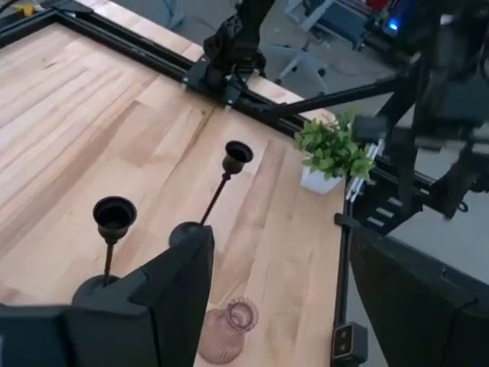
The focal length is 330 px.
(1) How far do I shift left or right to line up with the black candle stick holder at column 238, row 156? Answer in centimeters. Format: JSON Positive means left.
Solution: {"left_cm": 2.8}
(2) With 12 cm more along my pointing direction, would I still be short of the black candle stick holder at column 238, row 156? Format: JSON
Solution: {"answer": true}
